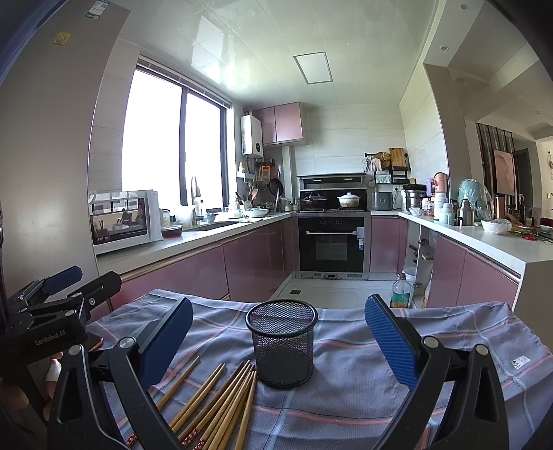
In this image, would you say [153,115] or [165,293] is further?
[153,115]

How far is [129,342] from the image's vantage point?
6.2cm

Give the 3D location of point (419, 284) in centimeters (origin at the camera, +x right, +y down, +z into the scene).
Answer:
(118.0, 37.0, 146.2)

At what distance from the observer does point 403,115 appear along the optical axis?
2134mm

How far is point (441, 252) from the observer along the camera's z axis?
95.4cm

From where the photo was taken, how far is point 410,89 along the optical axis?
156.9 cm

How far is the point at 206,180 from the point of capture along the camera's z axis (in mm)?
2122

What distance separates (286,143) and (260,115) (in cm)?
56.8

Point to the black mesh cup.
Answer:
[282,343]

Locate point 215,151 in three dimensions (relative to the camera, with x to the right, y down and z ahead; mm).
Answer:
(-723, -1013, 2220)

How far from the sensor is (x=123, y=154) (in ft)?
3.572

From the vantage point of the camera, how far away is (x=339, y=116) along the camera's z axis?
8.244 ft

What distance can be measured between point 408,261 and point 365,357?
6.256 feet

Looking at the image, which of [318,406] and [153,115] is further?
[153,115]

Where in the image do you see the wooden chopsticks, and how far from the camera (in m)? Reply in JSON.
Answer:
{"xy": [221, 398], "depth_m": 0.205}

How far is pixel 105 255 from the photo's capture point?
65.6cm

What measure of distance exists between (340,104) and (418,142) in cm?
123.6

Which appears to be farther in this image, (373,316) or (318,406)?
(318,406)

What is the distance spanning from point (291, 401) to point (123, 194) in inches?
36.34
